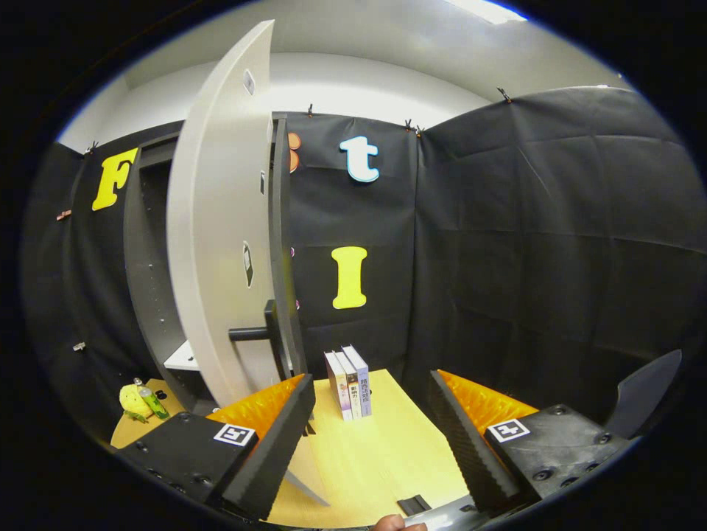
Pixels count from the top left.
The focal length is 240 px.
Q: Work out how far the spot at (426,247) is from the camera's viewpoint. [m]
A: Roughly 1.093 m.
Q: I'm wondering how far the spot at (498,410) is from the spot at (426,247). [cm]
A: It comes to 106.7 cm.
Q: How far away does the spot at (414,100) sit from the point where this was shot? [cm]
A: 105.9 cm, roughly.
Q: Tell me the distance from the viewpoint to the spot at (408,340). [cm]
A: Roughly 118.7 cm from the viewpoint.
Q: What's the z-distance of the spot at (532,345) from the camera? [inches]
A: The camera is 23.9 in from the spot at (532,345).
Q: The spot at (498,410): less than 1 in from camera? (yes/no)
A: no
